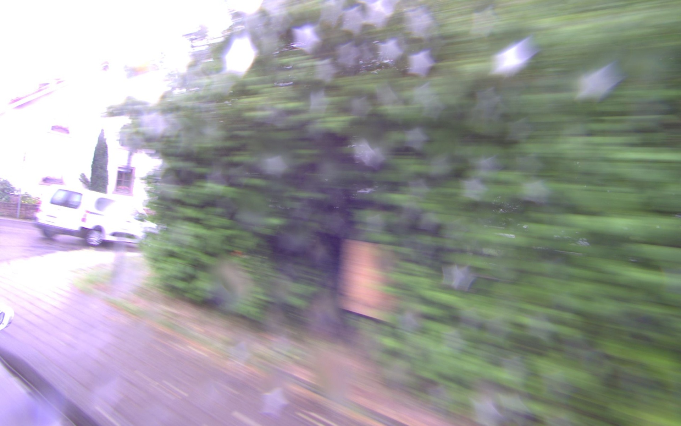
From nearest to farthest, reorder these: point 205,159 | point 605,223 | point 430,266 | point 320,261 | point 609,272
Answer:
point 605,223
point 609,272
point 430,266
point 205,159
point 320,261

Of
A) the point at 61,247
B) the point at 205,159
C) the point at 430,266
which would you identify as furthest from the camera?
the point at 61,247

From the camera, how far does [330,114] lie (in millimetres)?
2876

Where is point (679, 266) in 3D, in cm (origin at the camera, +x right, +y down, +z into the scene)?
(177, 22, 184)

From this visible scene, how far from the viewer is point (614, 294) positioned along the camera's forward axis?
81.3 inches

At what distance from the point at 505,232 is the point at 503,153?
0.68 meters

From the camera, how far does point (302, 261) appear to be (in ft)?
15.3

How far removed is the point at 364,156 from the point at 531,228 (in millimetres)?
1514

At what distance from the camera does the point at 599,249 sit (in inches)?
86.5

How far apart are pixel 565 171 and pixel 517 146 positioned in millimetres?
374

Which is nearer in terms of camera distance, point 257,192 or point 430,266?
point 430,266

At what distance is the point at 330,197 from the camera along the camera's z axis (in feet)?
12.5

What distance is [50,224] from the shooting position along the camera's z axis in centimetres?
1114

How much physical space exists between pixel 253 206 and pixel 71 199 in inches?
419

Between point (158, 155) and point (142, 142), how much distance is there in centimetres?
23

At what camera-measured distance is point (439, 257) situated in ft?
9.91

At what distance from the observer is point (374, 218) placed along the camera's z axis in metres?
3.28

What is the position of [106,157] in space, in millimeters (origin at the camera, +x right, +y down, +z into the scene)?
(-14033, -3707, 20827)

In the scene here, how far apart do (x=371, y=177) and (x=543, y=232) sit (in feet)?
5.47

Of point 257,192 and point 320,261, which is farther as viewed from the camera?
point 320,261

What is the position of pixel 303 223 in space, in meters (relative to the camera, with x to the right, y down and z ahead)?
(-0.42, 0.01, 3.77)

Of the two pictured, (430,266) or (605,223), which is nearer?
(605,223)

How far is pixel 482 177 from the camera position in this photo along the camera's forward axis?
2850 millimetres
